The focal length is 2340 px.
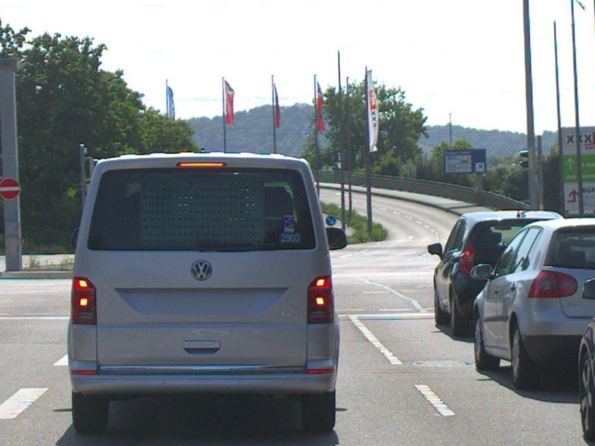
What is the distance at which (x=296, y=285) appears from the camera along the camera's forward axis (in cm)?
1568

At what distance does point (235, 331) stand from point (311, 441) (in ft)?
3.26

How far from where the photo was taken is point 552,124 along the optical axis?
6498 centimetres

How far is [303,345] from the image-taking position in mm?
15638

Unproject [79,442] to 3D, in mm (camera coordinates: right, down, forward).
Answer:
(-1493, 1494, 15961)

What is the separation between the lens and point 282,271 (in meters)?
15.7

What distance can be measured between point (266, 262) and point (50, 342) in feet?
42.2

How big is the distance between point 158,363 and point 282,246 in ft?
3.75

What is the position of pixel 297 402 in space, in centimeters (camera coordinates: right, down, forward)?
(0, 122, 1593)

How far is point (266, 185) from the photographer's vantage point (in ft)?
51.9

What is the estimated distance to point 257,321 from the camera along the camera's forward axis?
614 inches

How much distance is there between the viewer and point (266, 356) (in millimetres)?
15608

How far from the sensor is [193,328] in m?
15.7

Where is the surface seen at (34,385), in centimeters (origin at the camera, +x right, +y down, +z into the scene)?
(-238, 146, 2109)

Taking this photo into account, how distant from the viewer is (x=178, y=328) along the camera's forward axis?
51.3 ft

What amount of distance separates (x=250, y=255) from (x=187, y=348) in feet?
2.46
